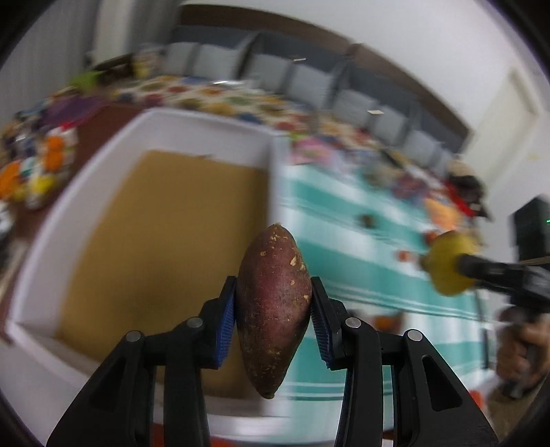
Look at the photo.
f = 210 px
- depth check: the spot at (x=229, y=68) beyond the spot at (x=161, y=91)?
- Yes.
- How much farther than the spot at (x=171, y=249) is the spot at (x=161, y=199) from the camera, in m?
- 0.048 meters.
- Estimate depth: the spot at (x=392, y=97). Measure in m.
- 1.028 meters.
